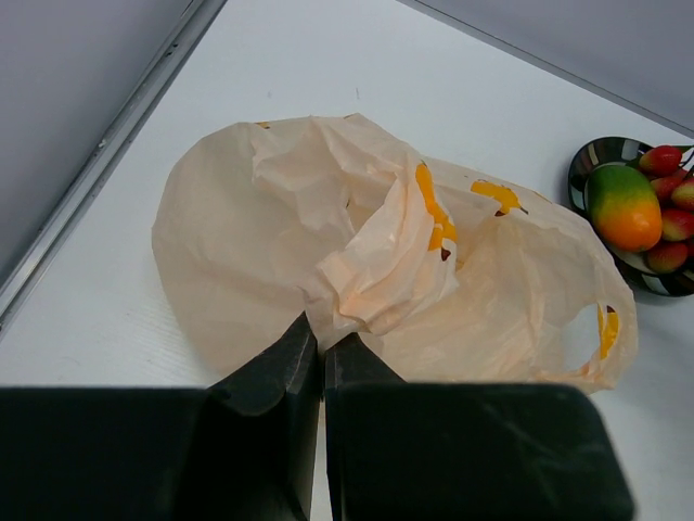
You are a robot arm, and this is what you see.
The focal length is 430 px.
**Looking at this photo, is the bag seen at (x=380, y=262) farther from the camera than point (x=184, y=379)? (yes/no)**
No.

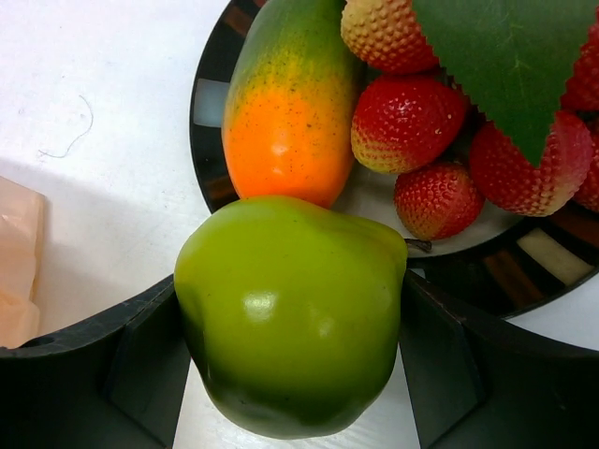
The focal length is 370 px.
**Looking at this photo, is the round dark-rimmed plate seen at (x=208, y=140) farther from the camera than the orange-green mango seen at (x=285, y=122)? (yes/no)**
Yes.

